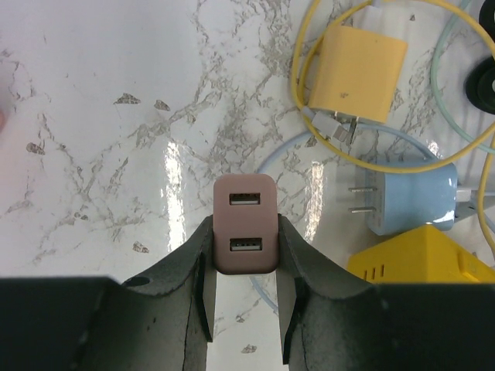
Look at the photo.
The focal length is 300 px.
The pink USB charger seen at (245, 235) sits 1.1 inches from the gripper's fingertips.
